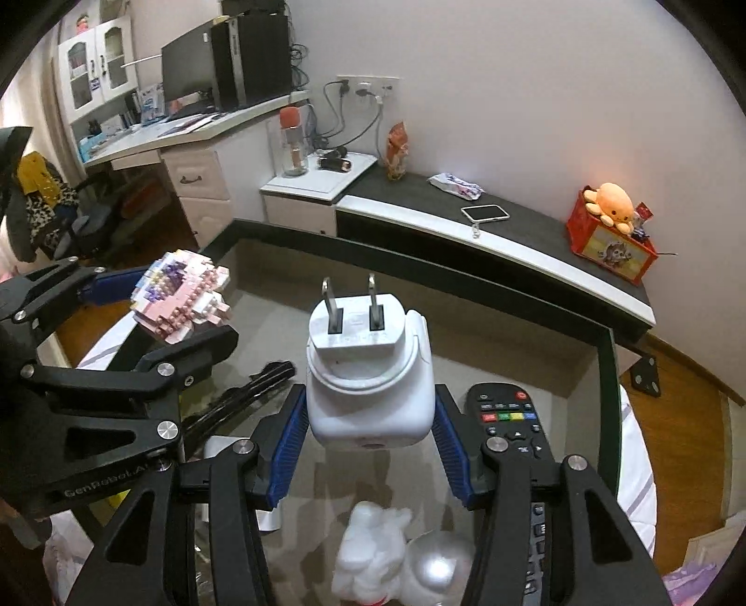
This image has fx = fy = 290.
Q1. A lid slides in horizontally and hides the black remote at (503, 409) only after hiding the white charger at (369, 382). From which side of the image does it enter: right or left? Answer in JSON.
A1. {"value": "left"}

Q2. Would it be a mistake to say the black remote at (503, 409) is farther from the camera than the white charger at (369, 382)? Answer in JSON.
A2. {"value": "no"}

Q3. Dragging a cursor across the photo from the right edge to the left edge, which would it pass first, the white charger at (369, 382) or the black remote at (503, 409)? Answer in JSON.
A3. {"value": "the black remote"}

